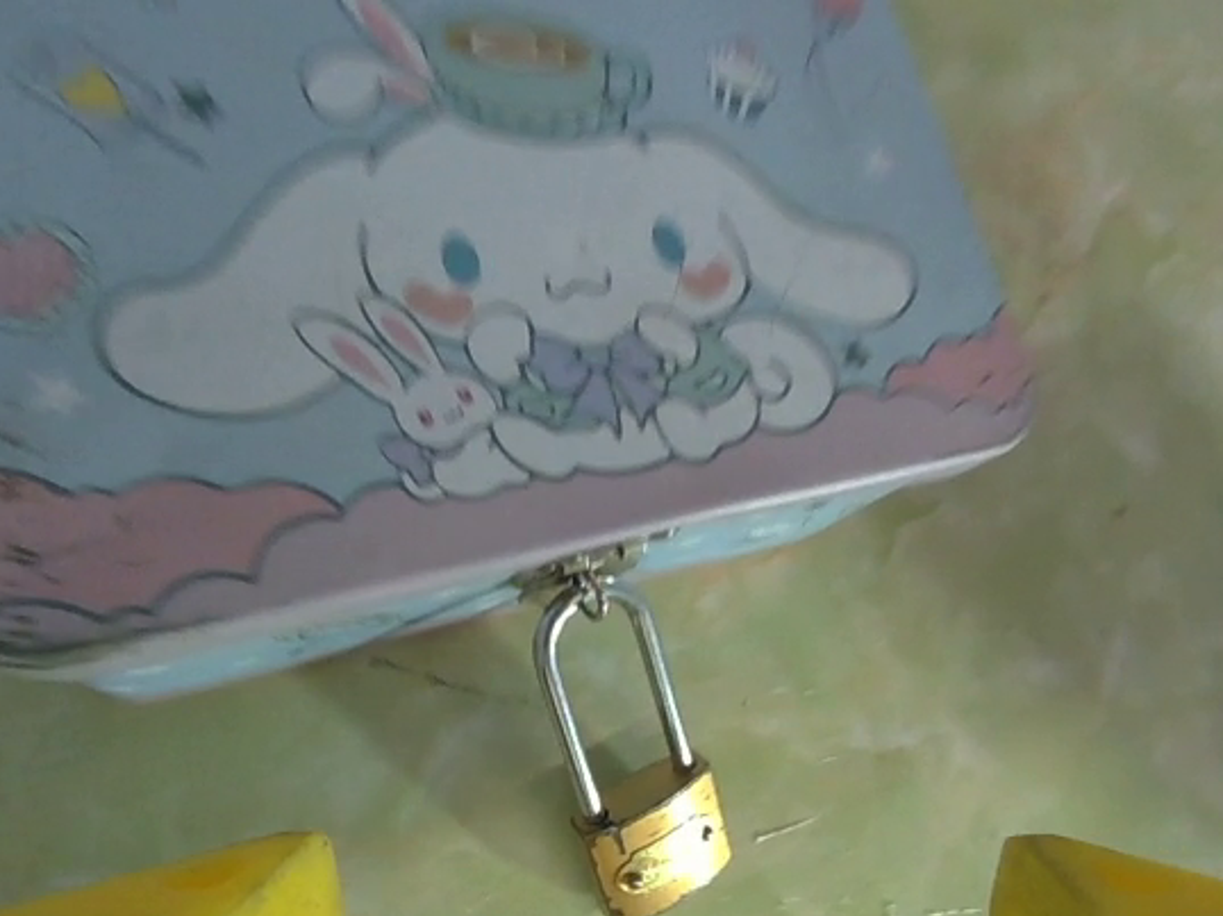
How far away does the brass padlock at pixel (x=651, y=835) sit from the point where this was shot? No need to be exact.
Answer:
~18 centimeters
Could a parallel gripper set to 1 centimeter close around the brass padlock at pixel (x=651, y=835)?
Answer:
No
